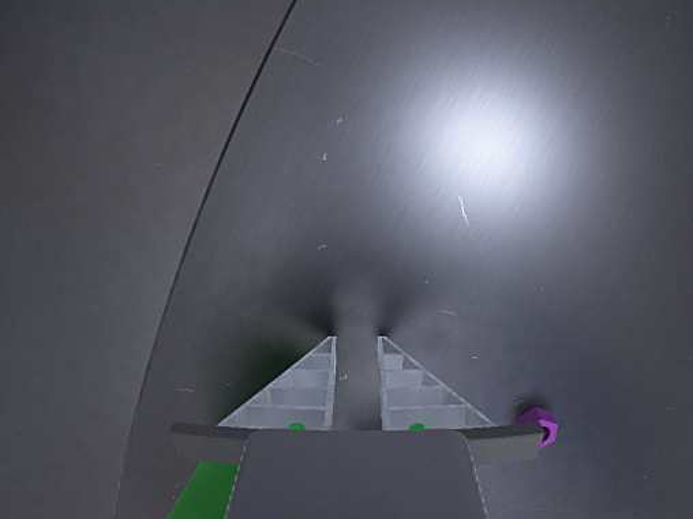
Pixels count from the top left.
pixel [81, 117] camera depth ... 0.891m.
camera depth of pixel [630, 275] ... 0.173m.
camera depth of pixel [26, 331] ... 1.111m.
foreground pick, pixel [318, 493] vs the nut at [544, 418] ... Pixel [318, 493].
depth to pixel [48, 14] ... 0.797m.
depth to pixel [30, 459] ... 1.334m.
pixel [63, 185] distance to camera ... 0.951m.
